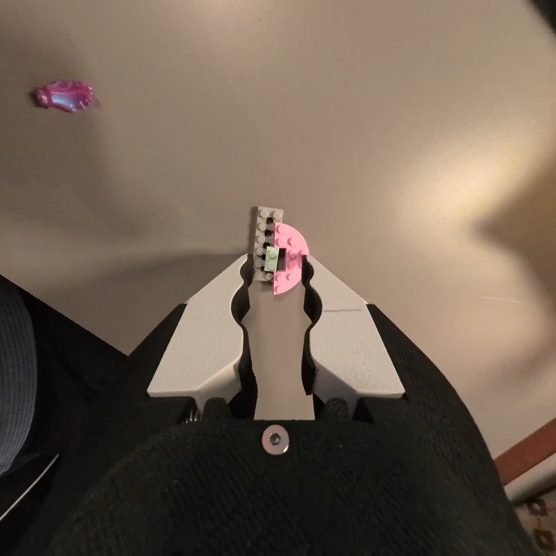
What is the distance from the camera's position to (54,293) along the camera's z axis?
15.4cm

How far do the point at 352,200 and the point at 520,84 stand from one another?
117mm

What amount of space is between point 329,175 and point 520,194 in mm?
135

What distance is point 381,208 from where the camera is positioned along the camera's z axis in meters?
0.156

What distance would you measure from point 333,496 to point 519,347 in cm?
25.1

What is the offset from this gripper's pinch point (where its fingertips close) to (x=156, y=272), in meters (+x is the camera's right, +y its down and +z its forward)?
(-0.081, 0.010, 0.003)

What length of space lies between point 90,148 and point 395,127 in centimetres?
17.9

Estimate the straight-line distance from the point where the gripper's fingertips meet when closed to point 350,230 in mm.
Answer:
53

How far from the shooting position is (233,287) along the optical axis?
0.104 m

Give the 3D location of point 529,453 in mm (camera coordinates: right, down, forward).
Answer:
(251, 175, 232)

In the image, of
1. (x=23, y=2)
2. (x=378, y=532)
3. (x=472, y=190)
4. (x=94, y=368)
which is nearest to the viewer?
(x=378, y=532)

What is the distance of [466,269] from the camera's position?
17.4 centimetres

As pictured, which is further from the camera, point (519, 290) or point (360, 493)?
point (519, 290)

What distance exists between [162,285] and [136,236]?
0.036 m

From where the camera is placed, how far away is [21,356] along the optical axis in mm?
211

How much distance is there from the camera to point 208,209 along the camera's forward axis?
0.482ft

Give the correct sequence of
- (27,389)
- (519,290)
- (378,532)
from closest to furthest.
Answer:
1. (378,532)
2. (519,290)
3. (27,389)

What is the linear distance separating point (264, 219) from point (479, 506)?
0.458 feet

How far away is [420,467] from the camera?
0.150ft

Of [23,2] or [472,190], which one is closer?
[23,2]

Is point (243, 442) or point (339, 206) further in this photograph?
point (339, 206)

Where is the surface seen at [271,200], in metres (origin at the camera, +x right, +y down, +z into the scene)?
(-0.004, -0.049, 0.148)

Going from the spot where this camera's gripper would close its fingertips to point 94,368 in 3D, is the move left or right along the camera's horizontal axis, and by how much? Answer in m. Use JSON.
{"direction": "left", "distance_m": 0.201}

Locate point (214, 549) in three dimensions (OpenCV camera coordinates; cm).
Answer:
(-1.0, 4.3, 3.7)

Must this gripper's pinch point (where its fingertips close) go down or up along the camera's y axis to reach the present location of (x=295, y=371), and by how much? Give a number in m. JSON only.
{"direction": "down", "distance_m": 0.089}

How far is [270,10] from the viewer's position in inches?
4.74

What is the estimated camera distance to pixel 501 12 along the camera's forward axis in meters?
0.128
